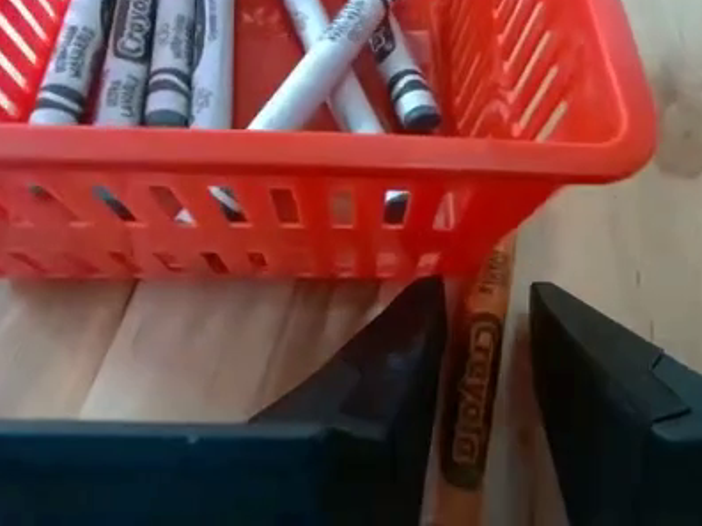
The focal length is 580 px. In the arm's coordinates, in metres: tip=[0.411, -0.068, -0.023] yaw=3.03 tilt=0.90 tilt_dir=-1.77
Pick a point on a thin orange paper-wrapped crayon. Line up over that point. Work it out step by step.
Thin orange paper-wrapped crayon: pixel (470, 386)
Going straight down, the gripper lands at: (489, 312)
Offset right in the picture ≈ -0.005 m
Offset up in the picture ≈ -0.017 m
Picture right, in the arm's axes = (cos(yaw), sin(yaw)) = (cos(3.03), sin(3.03)) = (-0.994, 0.111)
Picture up, in the arm's axes = (-sin(yaw), cos(yaw)) = (-0.111, -0.994)
Move = offset right × picture right + offset up × picture up = -0.005 × (-0.994, 0.111) + (-0.017) × (-0.111, -0.994) = (0.007, 0.016) m
Goal = tip + move = (0.411, -0.068) + (0.007, 0.016) = (0.418, -0.052) m
Length of the move = √(0.007² + 0.016²) = 0.017 m
Already lined up (within 0.02 m)? 0.017 < 0.02, so yes
